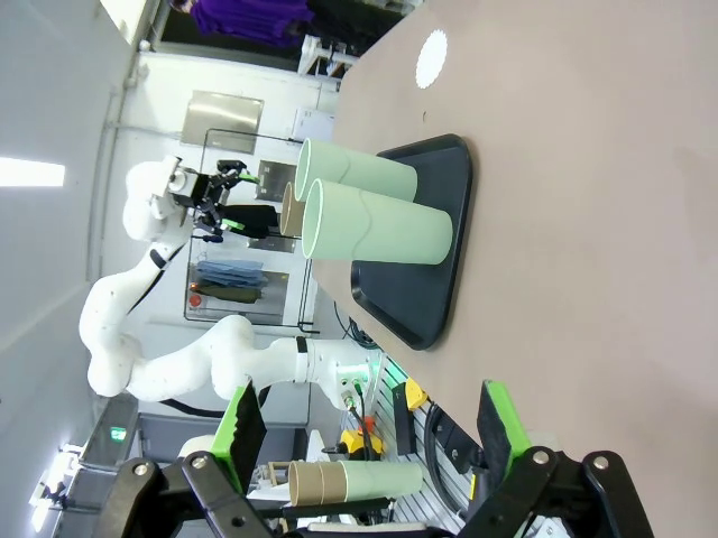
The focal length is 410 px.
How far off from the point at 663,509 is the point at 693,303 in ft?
0.427

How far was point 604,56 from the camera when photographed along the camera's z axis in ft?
0.817

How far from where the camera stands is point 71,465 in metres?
2.848

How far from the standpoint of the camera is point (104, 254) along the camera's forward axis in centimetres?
385.1

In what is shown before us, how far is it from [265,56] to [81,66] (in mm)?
2072

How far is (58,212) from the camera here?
2768 millimetres

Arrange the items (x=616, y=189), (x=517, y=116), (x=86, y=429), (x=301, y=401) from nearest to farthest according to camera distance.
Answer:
(x=616, y=189)
(x=517, y=116)
(x=86, y=429)
(x=301, y=401)

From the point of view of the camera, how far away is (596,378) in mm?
251

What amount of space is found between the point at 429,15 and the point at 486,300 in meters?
0.485

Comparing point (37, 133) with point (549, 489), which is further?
point (37, 133)

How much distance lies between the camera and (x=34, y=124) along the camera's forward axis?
2.040 m

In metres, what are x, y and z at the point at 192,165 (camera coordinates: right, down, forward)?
(-1.783, -1.212, 3.900)

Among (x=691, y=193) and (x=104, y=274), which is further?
(x=104, y=274)

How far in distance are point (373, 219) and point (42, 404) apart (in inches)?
143.06

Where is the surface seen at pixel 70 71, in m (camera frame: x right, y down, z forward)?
(-2.338, -1.678, 2.327)

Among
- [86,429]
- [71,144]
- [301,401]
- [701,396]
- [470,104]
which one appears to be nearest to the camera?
[701,396]

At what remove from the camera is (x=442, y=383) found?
44.6 cm

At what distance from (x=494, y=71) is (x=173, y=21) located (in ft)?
16.505

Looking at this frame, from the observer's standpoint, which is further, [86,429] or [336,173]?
[86,429]

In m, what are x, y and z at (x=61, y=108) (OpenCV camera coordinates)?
(-2.392, -1.372, 2.380)

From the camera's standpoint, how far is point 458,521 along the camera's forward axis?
0.589 m

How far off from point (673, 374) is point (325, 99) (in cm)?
446.3

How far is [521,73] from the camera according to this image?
0.352 m
